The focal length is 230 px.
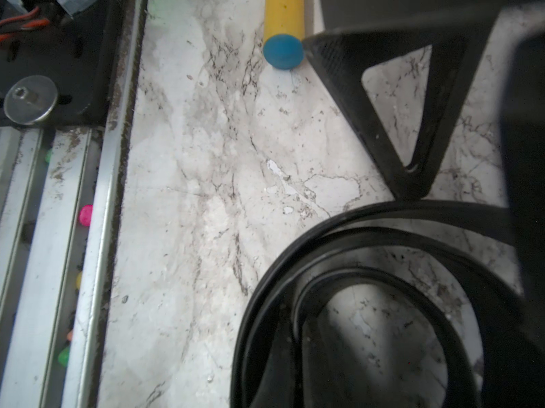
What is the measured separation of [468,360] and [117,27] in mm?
270

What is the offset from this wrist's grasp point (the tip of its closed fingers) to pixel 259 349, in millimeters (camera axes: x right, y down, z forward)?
(-14, 13, 12)

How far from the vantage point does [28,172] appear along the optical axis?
0.470 ft

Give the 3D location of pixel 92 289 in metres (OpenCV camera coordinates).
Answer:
(-0.091, 0.041, 0.125)

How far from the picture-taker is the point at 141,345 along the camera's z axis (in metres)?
0.120

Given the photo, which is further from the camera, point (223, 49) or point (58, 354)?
point (223, 49)

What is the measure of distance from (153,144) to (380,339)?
16.2 centimetres

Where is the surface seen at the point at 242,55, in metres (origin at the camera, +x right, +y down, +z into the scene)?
(-0.020, -0.094, 0.156)

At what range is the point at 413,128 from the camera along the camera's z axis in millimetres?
131

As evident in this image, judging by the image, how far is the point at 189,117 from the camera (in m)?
0.148

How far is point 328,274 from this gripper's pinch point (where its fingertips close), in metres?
0.029

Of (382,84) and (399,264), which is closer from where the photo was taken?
(399,264)

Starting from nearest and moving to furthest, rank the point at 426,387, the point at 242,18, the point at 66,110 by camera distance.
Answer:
the point at 426,387
the point at 66,110
the point at 242,18

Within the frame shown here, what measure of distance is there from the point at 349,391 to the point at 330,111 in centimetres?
14.0

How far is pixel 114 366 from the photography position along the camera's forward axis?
0.390ft

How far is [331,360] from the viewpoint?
0.109 meters

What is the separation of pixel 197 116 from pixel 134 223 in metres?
0.070

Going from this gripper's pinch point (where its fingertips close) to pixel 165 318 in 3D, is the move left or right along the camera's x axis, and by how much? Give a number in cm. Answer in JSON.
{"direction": "left", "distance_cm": 6.2}

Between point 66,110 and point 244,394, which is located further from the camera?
point 66,110

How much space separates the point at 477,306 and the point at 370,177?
7.9 cm

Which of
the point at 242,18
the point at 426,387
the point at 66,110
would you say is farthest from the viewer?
the point at 242,18

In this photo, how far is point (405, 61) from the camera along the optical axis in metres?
0.143

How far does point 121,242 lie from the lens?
0.437 ft

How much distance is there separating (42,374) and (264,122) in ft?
0.529

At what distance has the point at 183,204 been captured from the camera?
135mm

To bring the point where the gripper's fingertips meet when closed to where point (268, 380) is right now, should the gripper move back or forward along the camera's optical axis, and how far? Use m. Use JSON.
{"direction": "back", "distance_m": 0.030}

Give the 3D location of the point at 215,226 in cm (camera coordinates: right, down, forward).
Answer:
(-3.1, 1.1, 13.0)
